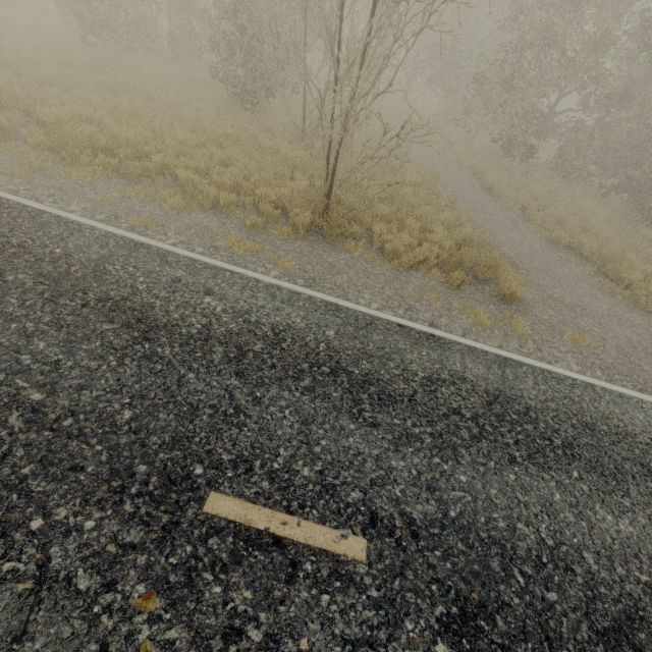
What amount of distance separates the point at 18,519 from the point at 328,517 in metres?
2.50

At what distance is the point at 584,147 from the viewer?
58.2 feet

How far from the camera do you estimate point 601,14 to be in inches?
538

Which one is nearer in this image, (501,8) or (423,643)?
(423,643)

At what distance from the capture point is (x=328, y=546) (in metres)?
2.90

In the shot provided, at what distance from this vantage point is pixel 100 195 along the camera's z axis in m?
6.74

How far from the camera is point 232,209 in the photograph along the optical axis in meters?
7.45

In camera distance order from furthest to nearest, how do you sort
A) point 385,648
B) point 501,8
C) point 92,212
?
point 501,8 → point 92,212 → point 385,648

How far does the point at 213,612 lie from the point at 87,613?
855 mm

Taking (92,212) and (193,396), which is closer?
(193,396)

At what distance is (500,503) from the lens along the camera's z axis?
3.58 meters

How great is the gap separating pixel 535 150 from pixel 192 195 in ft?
53.6

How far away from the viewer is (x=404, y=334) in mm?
5461

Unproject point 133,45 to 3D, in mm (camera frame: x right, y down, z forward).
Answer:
(-8979, -13123, 15242)

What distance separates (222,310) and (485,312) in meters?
5.34

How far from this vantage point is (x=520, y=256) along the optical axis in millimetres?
10125

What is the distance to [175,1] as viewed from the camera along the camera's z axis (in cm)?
1427

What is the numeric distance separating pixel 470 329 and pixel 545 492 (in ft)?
10.2

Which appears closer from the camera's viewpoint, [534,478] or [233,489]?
[233,489]

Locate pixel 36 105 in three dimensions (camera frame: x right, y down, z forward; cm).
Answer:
(-793, -603, 891)

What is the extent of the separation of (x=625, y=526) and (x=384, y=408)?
2983 millimetres

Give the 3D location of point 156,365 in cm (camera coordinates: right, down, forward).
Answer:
(-200, 46, 384)

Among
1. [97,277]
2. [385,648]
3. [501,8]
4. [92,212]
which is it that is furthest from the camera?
[501,8]
